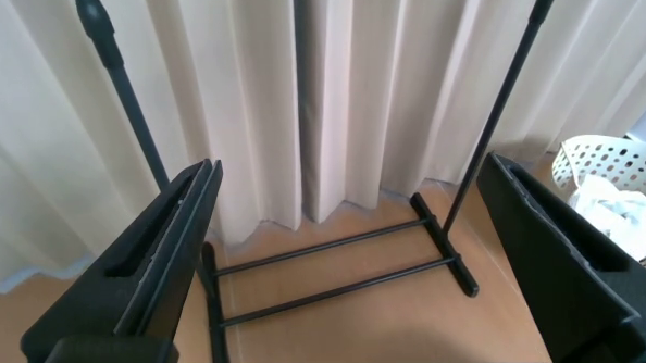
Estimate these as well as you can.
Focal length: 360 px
[INFO] viewer distance to pixel [202, 115]: 31.4 in
[INFO] range to pixel [400, 324]: 40.2 in
[INFO] camera depth of pixel [626, 208]: 34.0 in
[INFO] closer to viewer pixel [256, 32] vs pixel [625, 94]: Pixel [256, 32]
[INFO] pixel [19, 362] range from camera: 36.5 in
[INFO] pixel [417, 67] distance to camera: 38.1 in
